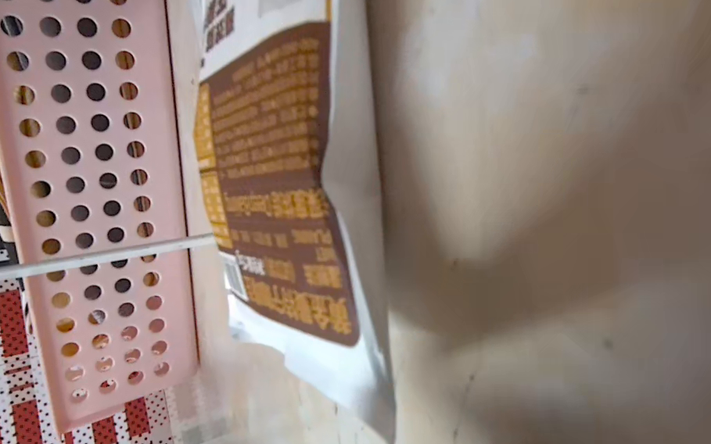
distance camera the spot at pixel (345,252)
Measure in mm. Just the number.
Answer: 95
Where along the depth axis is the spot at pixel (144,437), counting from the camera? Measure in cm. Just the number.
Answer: 63.6
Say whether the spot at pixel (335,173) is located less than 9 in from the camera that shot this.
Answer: Yes
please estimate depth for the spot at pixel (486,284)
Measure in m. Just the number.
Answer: 0.092
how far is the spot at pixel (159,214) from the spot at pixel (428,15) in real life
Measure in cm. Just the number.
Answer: 25.8
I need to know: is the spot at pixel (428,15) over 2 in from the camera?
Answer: Yes
